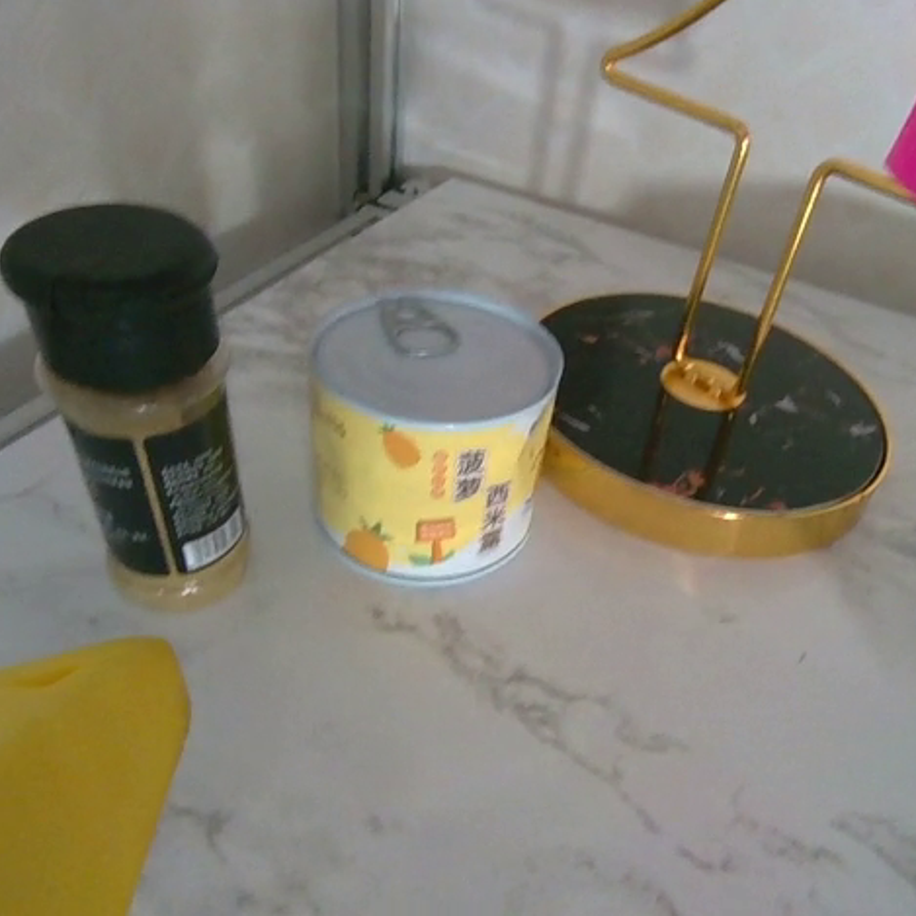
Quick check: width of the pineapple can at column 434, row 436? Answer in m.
0.067 m
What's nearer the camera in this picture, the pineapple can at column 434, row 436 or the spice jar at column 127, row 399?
The spice jar
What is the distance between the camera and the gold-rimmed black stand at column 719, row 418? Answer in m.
0.296 m
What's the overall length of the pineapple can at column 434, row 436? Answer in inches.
3.7 in
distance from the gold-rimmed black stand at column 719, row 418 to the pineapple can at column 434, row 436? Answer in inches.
5.3 in
